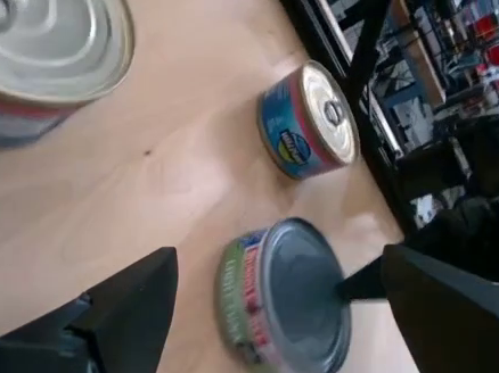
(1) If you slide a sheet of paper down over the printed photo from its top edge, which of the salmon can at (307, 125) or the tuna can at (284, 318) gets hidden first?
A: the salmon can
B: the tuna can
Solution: A
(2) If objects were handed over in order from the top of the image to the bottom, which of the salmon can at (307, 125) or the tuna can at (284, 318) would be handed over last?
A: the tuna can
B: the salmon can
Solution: A
